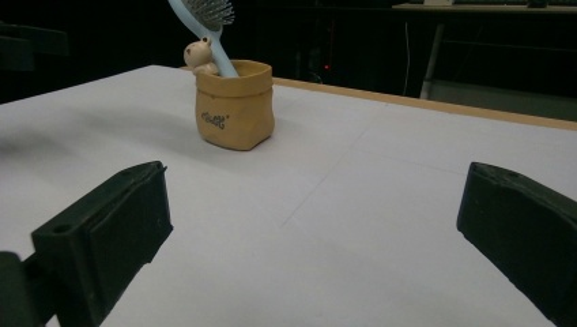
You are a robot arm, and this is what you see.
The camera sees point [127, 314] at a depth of 15.7 centimeters.
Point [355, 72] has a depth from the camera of 179.3 centimeters.
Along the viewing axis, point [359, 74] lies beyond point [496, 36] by 42.8 centimeters.
